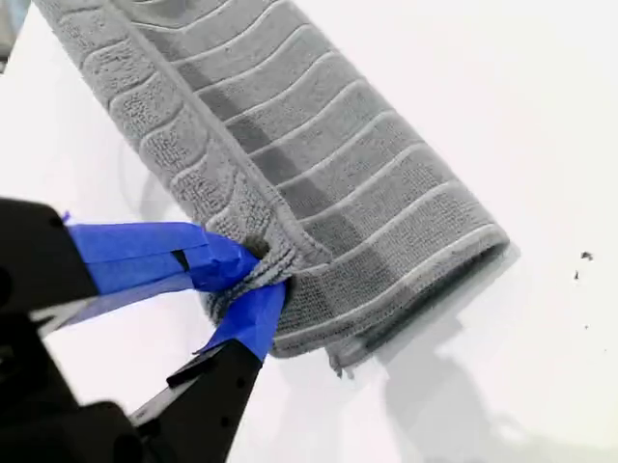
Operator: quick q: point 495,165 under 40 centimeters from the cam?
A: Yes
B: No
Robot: A
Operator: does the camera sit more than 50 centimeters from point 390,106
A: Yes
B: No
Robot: B
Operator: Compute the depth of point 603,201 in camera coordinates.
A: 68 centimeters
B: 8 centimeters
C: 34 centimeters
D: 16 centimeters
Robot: D
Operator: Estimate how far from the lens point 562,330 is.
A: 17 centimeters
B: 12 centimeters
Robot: A
